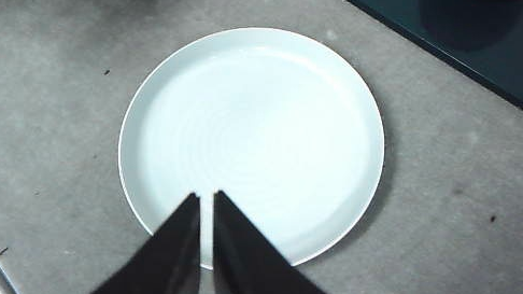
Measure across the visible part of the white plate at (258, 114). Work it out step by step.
Physical size ≈ 18.5 cm
Edge pixels: (119, 150), (383, 143)
Size in the image = √((383 − 119)² + (150 − 143)²) = 264 px
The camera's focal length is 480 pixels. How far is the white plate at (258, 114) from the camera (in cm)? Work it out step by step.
Distance from the camera = focal length × physical size / size in the image = 480 × 18.5 / 264 = 33.6 cm
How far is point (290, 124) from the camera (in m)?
0.355
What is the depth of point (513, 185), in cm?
31.0
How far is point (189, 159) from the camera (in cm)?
35.6
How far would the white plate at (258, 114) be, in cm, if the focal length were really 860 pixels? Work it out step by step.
Distance from the camera = focal length × physical size / size in the image = 860 × 18.5 / 264 = 60.3 cm
